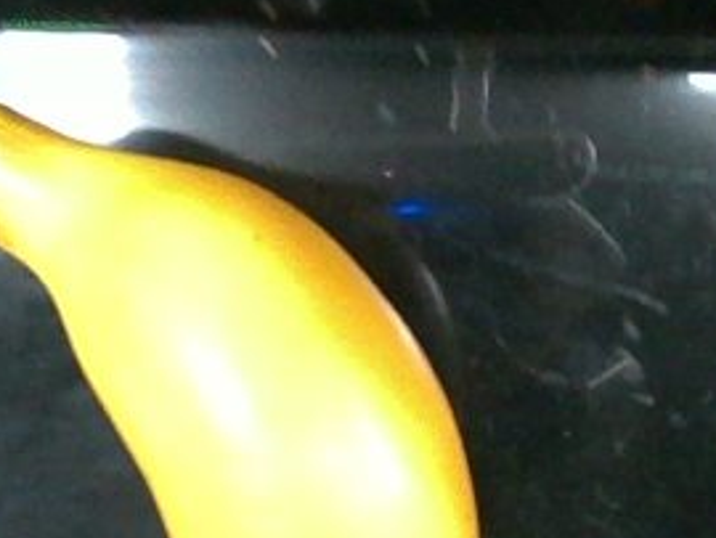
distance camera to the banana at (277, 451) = 11.6 cm.
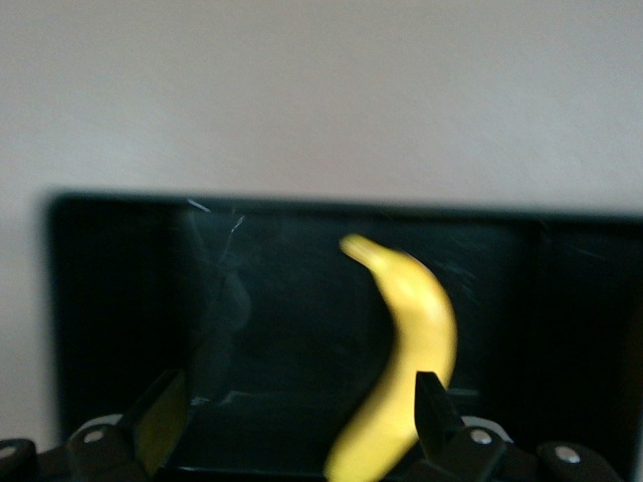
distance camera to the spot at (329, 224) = 28.8 cm.
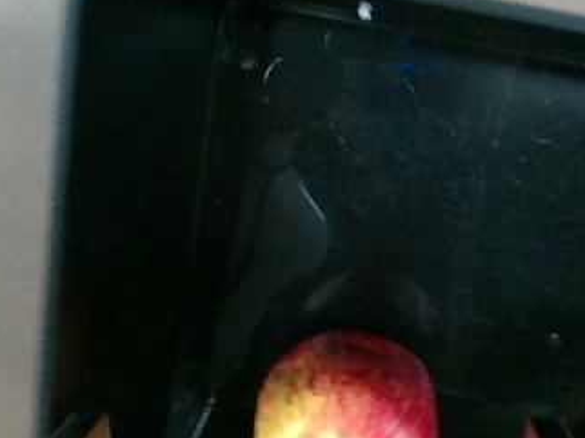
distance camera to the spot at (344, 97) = 26.3 cm.
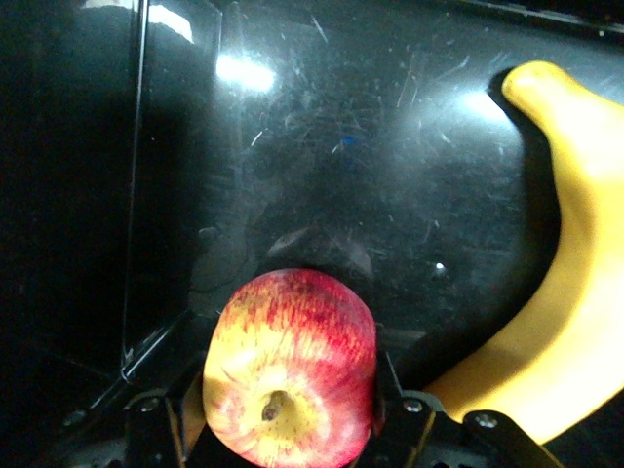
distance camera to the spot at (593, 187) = 12.7 cm.
